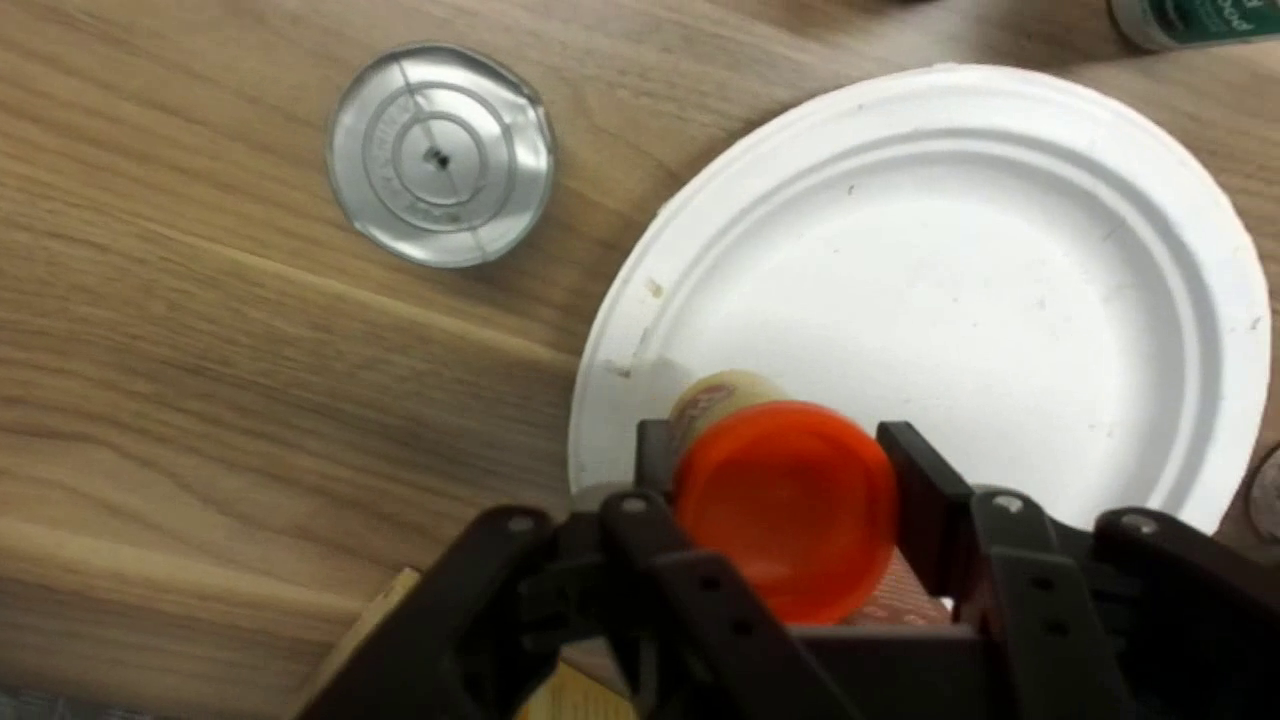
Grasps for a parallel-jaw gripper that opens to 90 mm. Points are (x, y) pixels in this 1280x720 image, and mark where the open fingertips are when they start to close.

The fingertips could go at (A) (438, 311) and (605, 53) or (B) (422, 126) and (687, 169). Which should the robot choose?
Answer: A

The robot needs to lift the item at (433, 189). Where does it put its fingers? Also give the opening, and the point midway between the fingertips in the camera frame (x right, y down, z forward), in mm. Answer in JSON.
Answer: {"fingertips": [[412, 7], [506, 287]], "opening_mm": 66, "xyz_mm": [-43, -50, 174]}

